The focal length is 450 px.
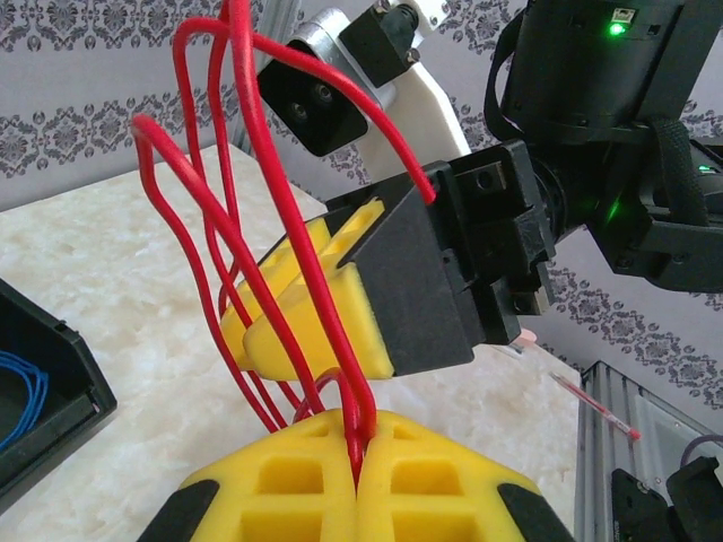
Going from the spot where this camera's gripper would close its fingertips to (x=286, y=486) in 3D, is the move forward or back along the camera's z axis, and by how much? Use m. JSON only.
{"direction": "back", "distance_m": 0.019}

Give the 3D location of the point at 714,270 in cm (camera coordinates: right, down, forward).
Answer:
(16.2, -0.2, 19.7)

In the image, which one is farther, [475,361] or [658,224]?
[475,361]

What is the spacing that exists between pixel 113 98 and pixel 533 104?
0.53 meters

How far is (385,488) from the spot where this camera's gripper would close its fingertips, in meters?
0.03

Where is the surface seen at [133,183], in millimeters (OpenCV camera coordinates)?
(-300, -125, 603)

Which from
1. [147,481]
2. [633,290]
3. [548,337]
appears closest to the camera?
[147,481]

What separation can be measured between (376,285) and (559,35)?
0.13 m

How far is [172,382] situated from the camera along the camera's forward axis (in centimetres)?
41.6

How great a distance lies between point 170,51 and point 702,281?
2.019ft

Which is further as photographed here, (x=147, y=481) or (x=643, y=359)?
(x=643, y=359)

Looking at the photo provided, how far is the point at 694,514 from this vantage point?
1.324ft

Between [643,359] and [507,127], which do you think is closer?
[507,127]

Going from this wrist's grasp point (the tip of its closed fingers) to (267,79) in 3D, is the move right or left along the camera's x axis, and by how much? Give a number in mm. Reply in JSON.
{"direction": "left", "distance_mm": 34}

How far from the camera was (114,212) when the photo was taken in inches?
21.51

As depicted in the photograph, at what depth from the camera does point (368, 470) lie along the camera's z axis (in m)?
0.07

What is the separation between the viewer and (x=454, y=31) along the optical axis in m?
0.61

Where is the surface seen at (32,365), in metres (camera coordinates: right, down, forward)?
(-0.262, 0.074, 0.357)

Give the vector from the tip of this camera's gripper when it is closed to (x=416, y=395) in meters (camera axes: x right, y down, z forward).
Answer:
(0.073, 0.108, 0.429)

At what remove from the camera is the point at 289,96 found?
0.566 feet

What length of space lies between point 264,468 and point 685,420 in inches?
33.60

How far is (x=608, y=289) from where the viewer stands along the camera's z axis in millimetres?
675

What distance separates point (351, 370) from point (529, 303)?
96 mm

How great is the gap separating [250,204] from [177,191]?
104mm

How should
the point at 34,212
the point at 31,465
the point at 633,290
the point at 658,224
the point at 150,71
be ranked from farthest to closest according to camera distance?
the point at 633,290
the point at 150,71
the point at 34,212
the point at 31,465
the point at 658,224

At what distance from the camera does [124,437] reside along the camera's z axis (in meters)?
0.36

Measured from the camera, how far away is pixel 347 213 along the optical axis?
6.98 inches
